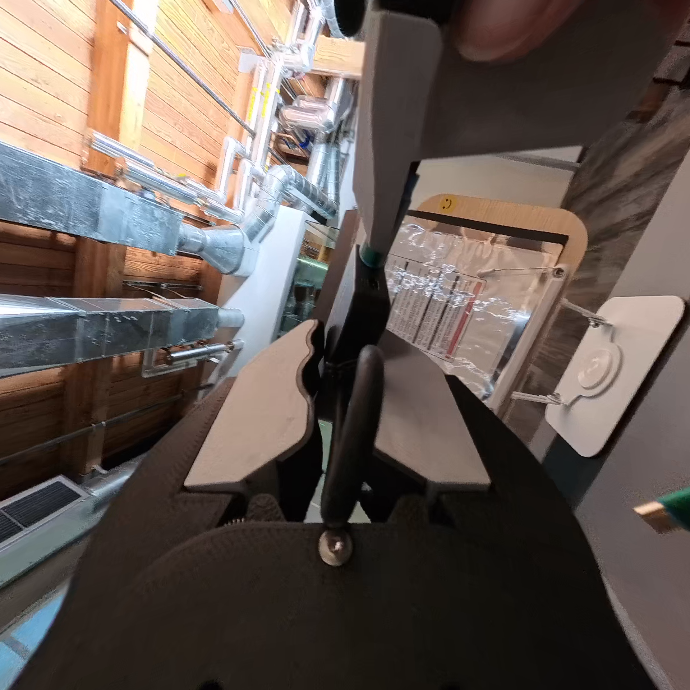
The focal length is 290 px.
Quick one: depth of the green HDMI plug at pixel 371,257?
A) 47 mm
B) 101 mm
B
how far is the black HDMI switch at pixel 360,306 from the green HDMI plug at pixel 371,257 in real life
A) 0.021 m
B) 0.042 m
A
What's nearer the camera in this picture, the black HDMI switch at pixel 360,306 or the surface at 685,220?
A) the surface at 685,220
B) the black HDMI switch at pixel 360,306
B
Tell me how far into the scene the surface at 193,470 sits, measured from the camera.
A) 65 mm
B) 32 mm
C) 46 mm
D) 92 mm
A
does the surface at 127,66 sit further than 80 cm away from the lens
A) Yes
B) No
A
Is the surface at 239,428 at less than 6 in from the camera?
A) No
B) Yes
B
